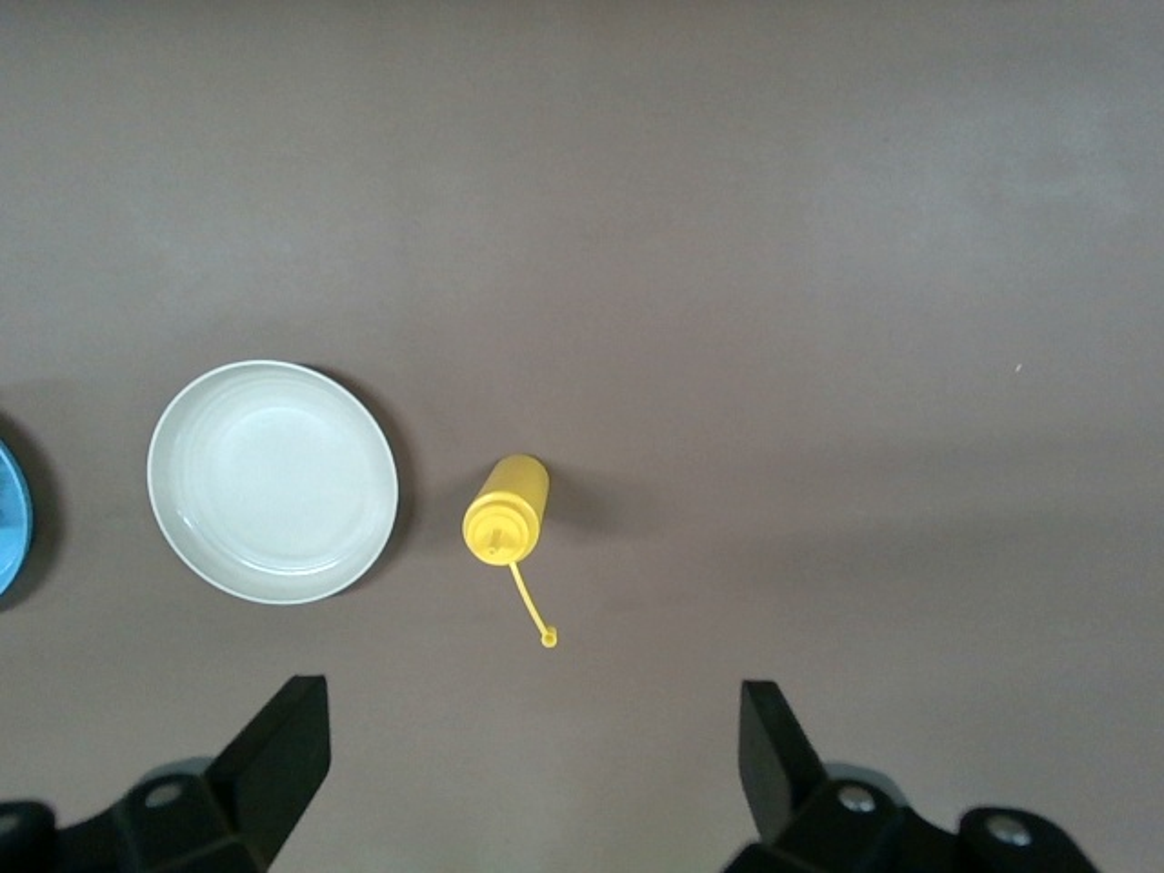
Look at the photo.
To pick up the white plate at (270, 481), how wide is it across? 0.196 m
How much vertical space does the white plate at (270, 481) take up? 0.020 m
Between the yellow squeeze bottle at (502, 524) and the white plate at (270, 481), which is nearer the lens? The yellow squeeze bottle
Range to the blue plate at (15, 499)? 0.569 m
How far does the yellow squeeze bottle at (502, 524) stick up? 0.152 m
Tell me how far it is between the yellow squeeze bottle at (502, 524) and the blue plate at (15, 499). 0.438 m
